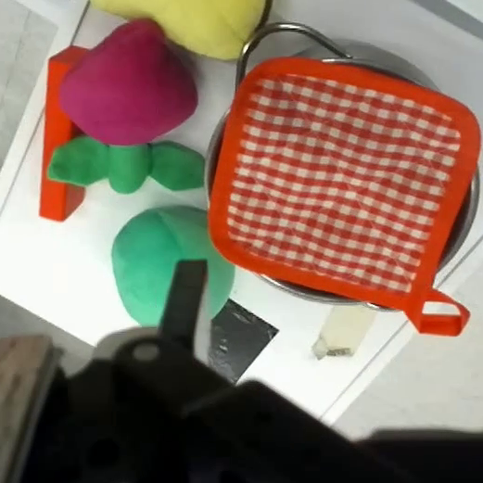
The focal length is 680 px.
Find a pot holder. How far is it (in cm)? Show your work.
Position in the image: (345, 179)
Endpoints: (219, 137), (462, 222)
Size in the image = √((462 − 219)² + (222 − 137)²) = 257 px
Real size ≈ 11.5 cm
Distance from the camera = focal length × real size / size in the image = 680 × 11.5 / 257 = 30.4 cm
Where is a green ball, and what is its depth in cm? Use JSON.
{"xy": [156, 247], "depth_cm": 34.5}
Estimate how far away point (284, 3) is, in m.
0.33
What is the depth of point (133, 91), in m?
0.30
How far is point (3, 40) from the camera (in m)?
1.25
